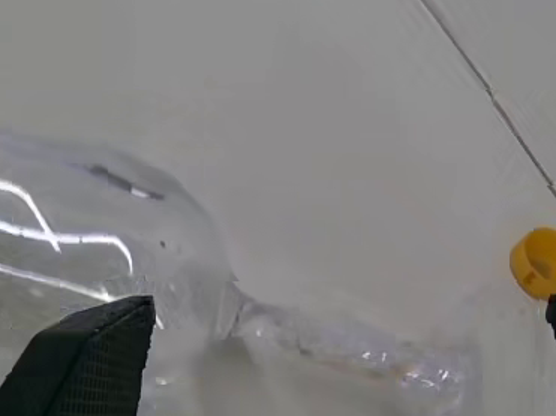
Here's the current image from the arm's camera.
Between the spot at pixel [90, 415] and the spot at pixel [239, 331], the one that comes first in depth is the spot at pixel [90, 415].
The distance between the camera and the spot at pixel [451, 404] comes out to 0.189 m.
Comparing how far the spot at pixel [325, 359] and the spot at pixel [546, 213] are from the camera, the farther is the spot at pixel [546, 213].
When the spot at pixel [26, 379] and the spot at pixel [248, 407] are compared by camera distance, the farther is the spot at pixel [248, 407].
